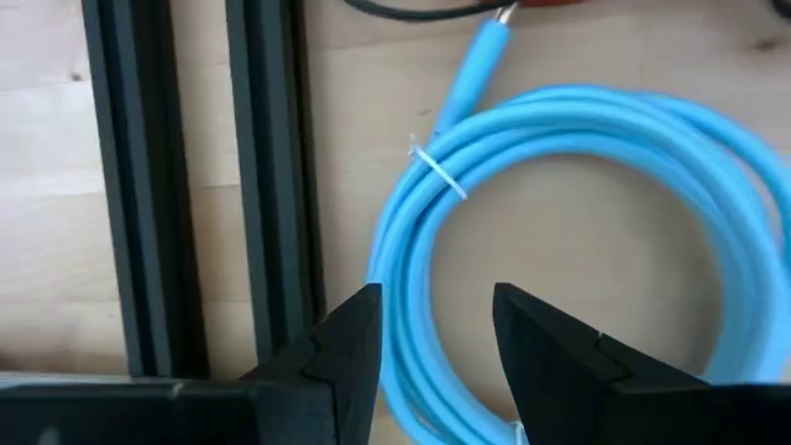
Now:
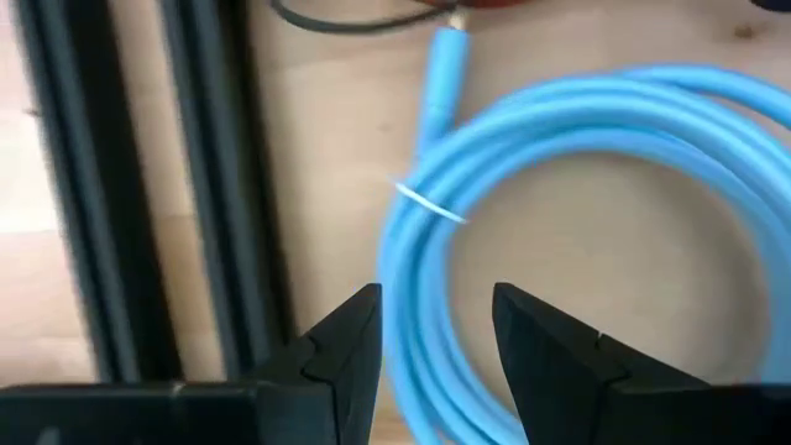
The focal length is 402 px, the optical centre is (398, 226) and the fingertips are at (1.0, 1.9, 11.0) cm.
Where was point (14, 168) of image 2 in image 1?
[57, 133]
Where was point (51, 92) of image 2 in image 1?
[106, 60]
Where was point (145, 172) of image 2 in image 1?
[191, 144]
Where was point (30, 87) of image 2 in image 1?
[84, 53]
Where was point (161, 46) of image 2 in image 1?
[224, 23]
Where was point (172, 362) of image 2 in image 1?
[198, 332]
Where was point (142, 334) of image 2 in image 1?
[174, 301]
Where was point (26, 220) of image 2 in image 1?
[64, 183]
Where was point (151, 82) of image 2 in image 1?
[209, 56]
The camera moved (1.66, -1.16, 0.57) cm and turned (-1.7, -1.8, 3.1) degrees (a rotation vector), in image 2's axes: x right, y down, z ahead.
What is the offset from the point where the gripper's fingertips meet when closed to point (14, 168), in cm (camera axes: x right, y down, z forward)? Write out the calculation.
Same point in image 1: (57, 133)
Lens distortion: small
Corrected for the turn = (57, 133) rotated by (1.7, 1.8, -3.1) degrees = (71, 141)
Parallax in x = 71 - 14 = 57 px
Pixels from centre = 71 - 398 = -327 px
Depth = (focal length · move right - pixels from centre · move ahead) / parallax = (402 · 1.66 - (-327) · 0.57) / 57 = (667.32 - (-186.39)) / 57 = 853.71 / 57 = 15.0 cm
Right of the camera ≈ -14.6 cm
Down from the camera ≈ -2.2 cm
Offset = (right, down, depth) - fingertips = (-14.6, -2.2, 15.0) - (1.0, 1.9, 11.0) = (-15.6, -4.1, 4.0) cm
Between the fingers? no
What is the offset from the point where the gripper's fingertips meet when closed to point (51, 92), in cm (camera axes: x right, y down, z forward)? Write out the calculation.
Same point in image 1: (106, 60)
Lens distortion: small
Corrected for the turn = (106, 60) rotated by (1.7, 1.8, -3.1) degrees = (113, 65)
Parallax in x = 113 - 51 = 62 px
Pixels from centre = 113 - 398 = -285 px
Depth = (focal length · move right - pixels from centre · move ahead) / parallax = (402 · 1.66 - (-285) · 0.57) / 62 = (667.32 - (-162.45)) / 62 = 829.77 / 62 = 13.4 cm
Right of the camera ≈ -11.8 cm
Down from the camera ≈ -4.5 cm
Offset = (right, down, depth) - fingertips = (-11.8, -4.5, 13.4) - (1.0, 1.9, 11.0) = (-12.8, -6.4, 2.4) cm
Between the fingers? no
